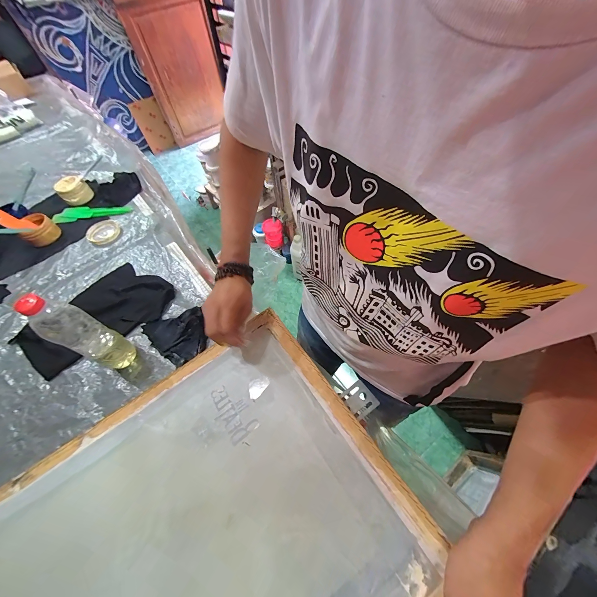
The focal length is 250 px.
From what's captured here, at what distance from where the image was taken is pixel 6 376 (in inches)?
22.48

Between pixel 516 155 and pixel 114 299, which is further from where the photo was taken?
pixel 114 299

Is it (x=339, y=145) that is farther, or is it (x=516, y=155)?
(x=339, y=145)

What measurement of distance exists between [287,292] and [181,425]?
1297 mm

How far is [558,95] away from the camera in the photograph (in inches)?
4.83

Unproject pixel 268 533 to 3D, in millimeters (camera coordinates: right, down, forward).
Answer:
(-38, 300, 325)

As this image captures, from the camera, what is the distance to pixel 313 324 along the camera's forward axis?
0.613 m

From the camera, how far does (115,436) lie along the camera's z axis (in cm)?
41.8

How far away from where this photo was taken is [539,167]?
142 millimetres

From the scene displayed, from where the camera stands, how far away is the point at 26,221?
0.778 metres

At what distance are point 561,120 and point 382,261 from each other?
0.155 metres

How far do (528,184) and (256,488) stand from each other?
434 mm

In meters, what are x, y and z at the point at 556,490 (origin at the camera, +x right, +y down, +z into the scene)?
(0.249, 0.185, 0.245)

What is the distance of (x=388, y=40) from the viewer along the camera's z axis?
15.5 centimetres

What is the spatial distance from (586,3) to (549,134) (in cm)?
4.7

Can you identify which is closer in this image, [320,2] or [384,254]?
[320,2]

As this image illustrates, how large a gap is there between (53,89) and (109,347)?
200.9 cm

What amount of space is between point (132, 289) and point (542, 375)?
815 mm

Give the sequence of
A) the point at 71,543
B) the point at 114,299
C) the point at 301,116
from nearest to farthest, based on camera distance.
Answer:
the point at 301,116
the point at 71,543
the point at 114,299

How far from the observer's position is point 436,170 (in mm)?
176

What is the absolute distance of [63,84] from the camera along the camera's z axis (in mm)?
1627

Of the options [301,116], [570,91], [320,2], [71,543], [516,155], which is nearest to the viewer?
[570,91]

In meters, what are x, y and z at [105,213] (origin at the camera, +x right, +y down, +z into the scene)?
(-0.650, -0.285, 0.856)
